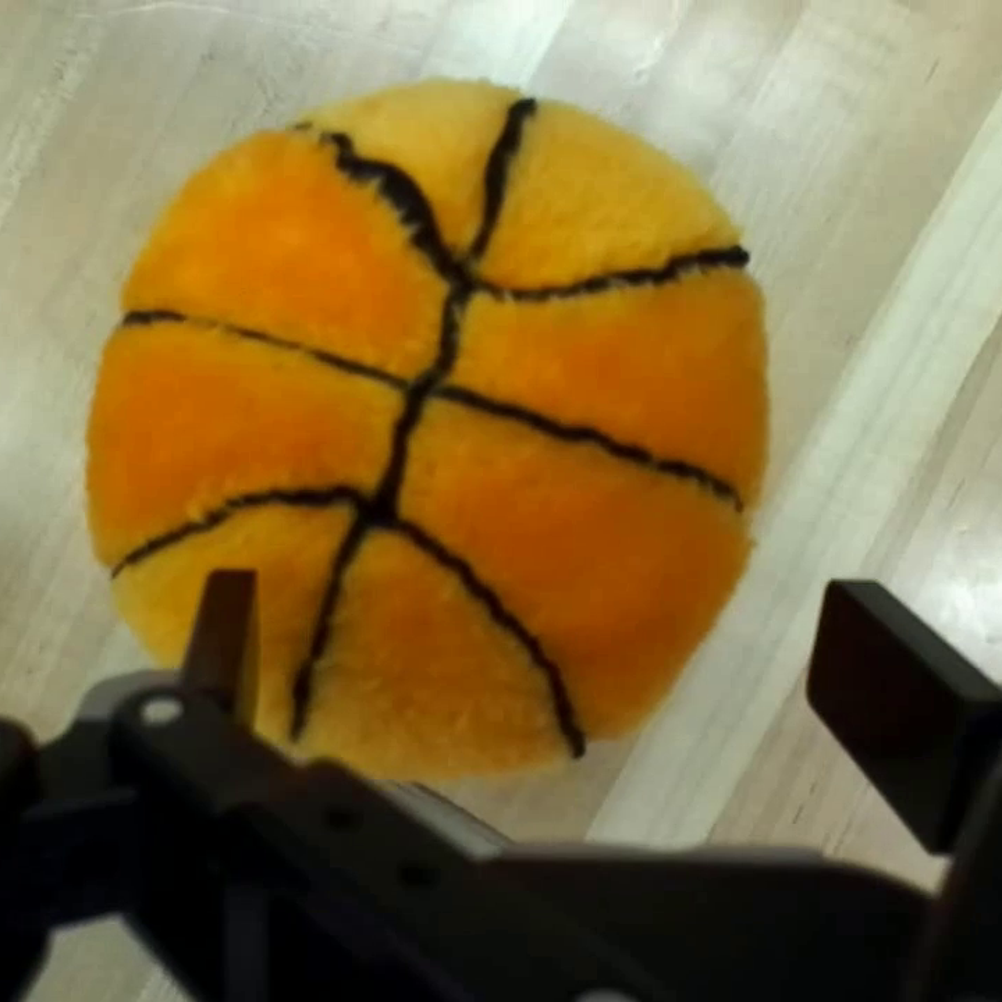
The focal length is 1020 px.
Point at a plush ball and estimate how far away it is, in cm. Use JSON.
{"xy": [429, 401], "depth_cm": 16.4}
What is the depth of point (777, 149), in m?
0.257
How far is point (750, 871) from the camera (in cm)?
9.3
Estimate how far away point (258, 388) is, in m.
0.169
